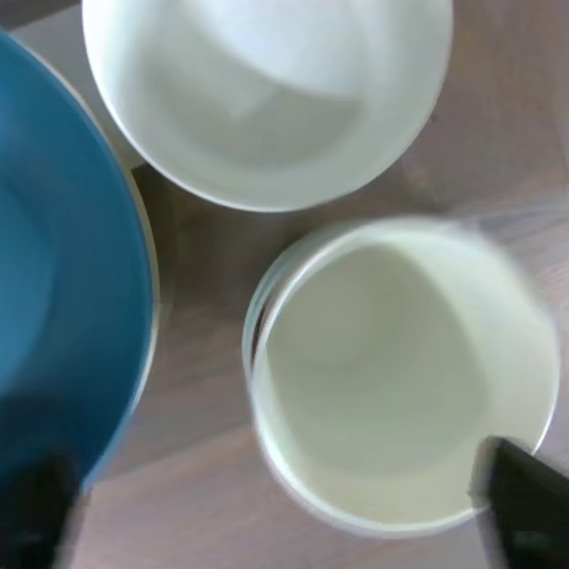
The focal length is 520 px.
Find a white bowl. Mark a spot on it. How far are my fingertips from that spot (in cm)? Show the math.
Where the fingertips would meet: pixel (278, 467), depth ≈ 9.5 cm
White bowl: pixel (269, 94), depth ≈ 21.2 cm
Ahead = object depth - fingertip depth = 21.2 - 9.5 = 11.7 cm
Right of the fingertips ≈ -0.5 cm
Down from the fingertips ≈ -11.3 cm
Total distance = √(ahead² + right² + down²) = √(11.7² + (-0.5)² + (-11.3)²) = 16.3 cm
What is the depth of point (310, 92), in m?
0.21
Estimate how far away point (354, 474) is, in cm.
14.5
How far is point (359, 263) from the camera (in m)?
0.24
